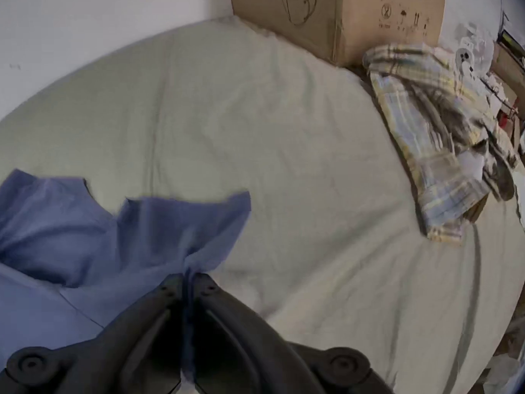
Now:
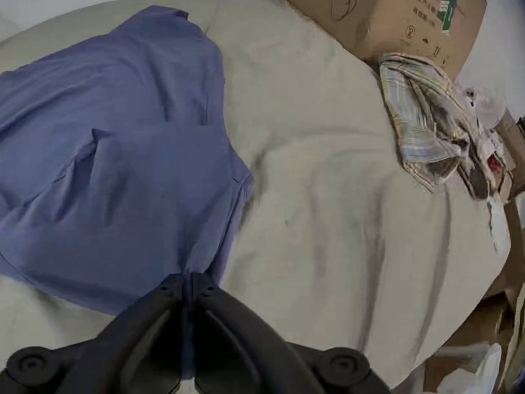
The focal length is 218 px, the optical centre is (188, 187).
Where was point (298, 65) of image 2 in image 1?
[276, 128]
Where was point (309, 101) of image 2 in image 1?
[301, 198]
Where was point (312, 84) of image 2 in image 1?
[300, 158]
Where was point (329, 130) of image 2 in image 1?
[332, 240]
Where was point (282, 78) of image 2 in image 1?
[261, 168]
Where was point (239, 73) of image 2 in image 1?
[206, 184]
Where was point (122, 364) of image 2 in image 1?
on the gripper
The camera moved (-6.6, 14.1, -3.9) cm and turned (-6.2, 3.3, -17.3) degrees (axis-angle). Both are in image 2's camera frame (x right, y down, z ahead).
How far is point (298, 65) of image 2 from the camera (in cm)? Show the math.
Match in image 1: (276, 128)
Lens distortion: too large to triangulate
Estimated depth: about 31.5 cm
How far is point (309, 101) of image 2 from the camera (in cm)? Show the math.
Match in image 1: (301, 198)
Lens distortion: too large to triangulate
Estimated depth: about 25.9 cm
